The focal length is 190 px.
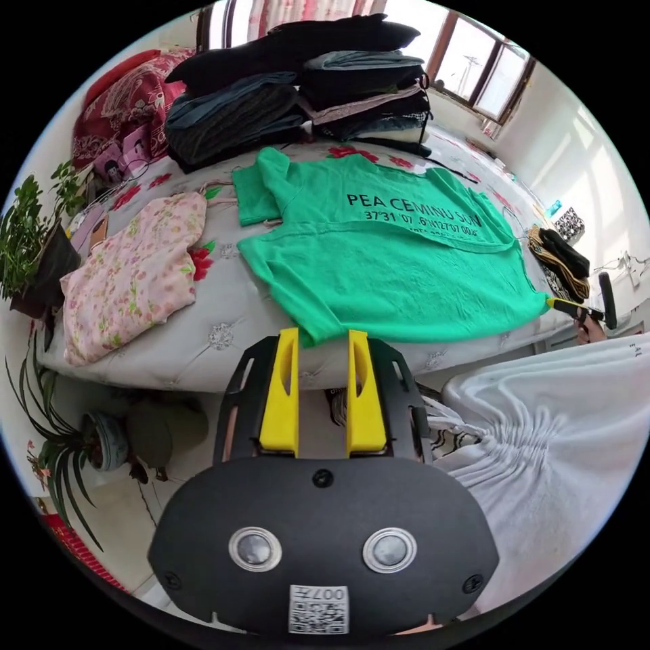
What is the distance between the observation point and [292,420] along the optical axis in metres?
0.07

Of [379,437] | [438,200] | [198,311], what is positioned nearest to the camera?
[379,437]

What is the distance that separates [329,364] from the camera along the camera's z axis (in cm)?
23.8

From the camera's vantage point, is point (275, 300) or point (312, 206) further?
point (312, 206)

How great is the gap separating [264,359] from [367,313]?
168 millimetres

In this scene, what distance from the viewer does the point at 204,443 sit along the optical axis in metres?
0.84

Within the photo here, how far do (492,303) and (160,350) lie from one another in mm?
566

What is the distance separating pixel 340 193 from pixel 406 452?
431mm

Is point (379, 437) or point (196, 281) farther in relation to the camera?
point (196, 281)

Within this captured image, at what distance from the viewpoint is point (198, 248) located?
10.65 inches

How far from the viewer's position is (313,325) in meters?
0.22

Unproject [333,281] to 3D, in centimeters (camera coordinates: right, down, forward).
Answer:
(0.9, -6.5, 24.9)

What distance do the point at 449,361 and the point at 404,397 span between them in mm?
260

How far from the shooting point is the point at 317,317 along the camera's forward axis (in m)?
0.22

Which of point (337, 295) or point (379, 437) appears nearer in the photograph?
point (379, 437)

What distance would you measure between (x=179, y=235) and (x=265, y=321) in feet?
0.71

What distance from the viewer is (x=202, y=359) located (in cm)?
21.7

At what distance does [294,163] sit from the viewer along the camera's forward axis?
1.167 feet

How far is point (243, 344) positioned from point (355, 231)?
248 millimetres

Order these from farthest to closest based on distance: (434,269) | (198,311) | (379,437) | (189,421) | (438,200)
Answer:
(189,421), (438,200), (434,269), (198,311), (379,437)

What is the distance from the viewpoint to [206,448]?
0.83 metres

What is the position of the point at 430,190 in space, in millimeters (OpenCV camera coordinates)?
(284, -382, 392)

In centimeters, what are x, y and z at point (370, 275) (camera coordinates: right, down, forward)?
(6.3, -7.8, 26.2)
